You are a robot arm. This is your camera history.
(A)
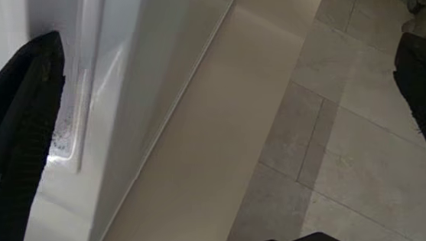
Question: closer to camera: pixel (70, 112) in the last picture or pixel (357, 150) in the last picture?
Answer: Pixel (70, 112) in the last picture

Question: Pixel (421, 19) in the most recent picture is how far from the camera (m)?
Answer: 2.02 m

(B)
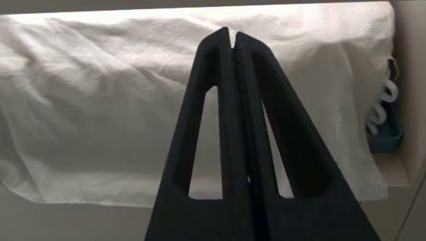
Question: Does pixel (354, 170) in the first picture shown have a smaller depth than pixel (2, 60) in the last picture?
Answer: No

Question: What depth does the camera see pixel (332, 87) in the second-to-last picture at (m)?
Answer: 1.73 m

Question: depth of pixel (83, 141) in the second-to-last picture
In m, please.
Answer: 0.16 m

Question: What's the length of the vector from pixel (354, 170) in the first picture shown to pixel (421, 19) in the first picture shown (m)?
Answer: 0.82 m

